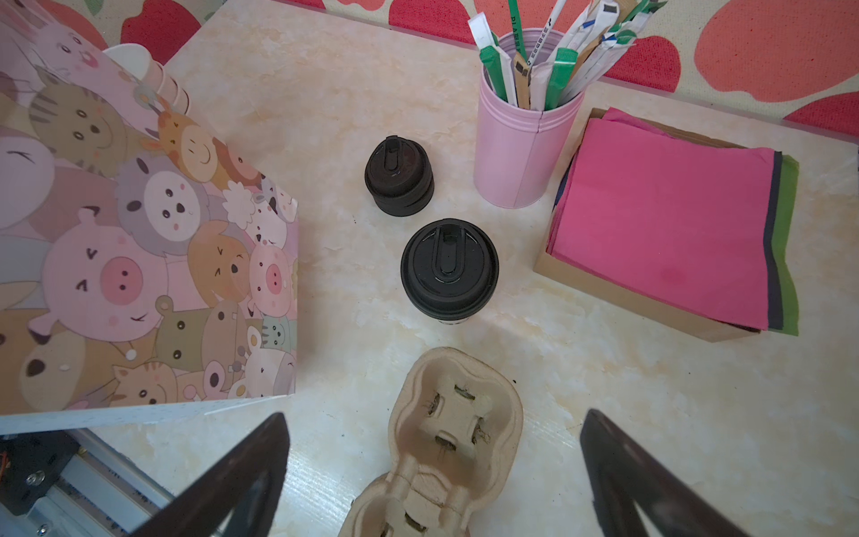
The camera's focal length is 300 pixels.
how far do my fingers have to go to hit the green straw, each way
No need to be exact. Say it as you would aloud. eight centimetres to the right, fifteen centimetres up and thirty centimetres forward
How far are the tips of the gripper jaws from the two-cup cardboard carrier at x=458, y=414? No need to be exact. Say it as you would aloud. twenty-two centimetres
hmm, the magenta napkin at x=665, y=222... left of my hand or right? right
